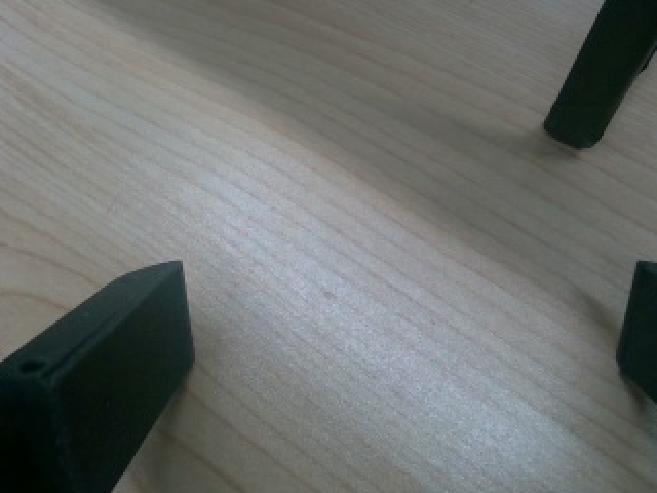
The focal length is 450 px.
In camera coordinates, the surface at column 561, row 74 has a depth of 17.4 centimeters.
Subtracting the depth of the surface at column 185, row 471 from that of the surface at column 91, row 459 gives -2.8 centimeters.
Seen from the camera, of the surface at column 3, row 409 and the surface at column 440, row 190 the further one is the surface at column 440, row 190.
